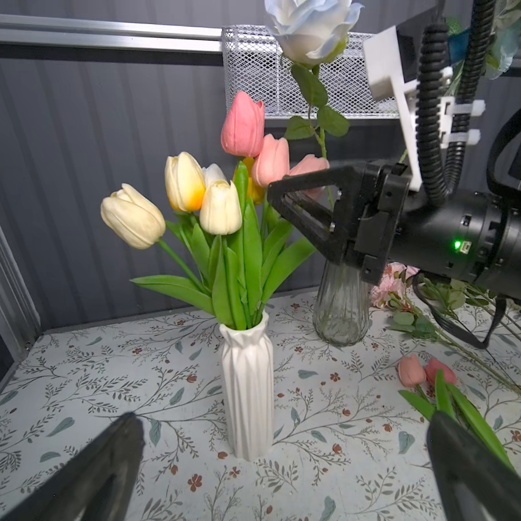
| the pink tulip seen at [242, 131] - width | 33 mm. |
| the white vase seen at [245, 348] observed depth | 292 mm. |
